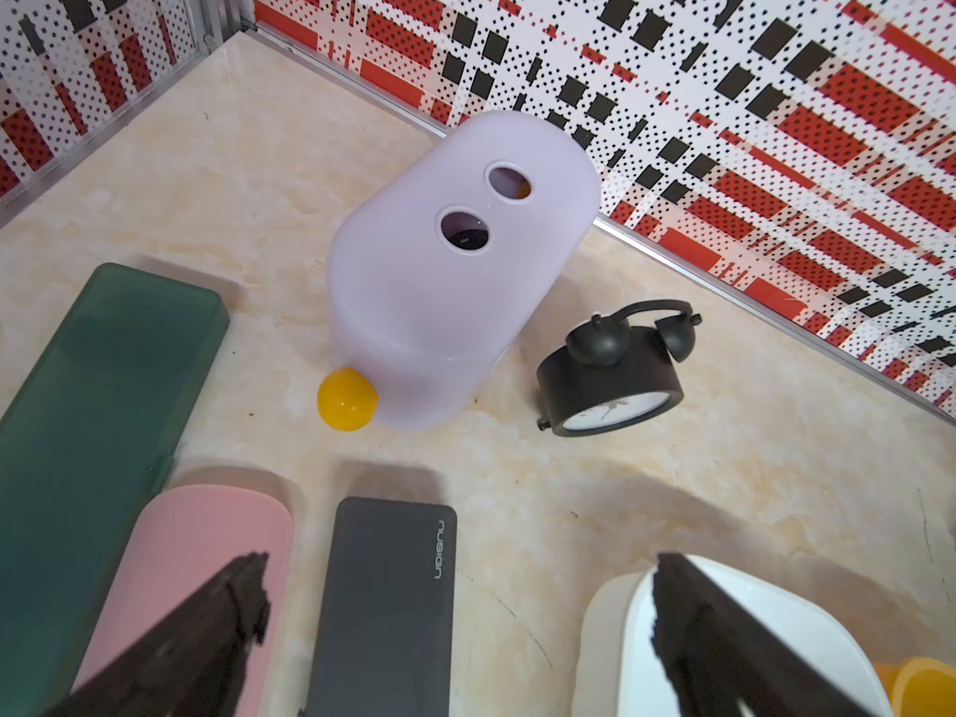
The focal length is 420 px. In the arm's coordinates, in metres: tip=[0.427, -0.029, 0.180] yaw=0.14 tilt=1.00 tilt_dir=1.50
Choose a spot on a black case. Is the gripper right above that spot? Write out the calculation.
Black case: at (389, 616)
Going straight down, the gripper lands at: (369, 580)
Gap right in the image ≈ 0.011 m
Gap up in the image ≈ -0.015 m
Image right, in the arm's axes = (cos(yaw), sin(yaw)) = (cos(0.14), sin(0.14)) = (0.990, 0.140)
Image up, in the arm's axes = (-sin(yaw), cos(yaw)) = (-0.140, 0.990)
Move = gap right × image right + gap up × image up = 0.011 × (0.990, 0.140) + (-0.015) × (-0.140, 0.990) = (0.013, -0.013) m
Goal = tip + move = (0.427, -0.029) + (0.013, -0.013) = (0.440, -0.042) m
Length of the move = √(0.013² + (-0.013)²) = 0.018 m
Lined up (within 0.02 m)? 0.018 < 0.02, so yes
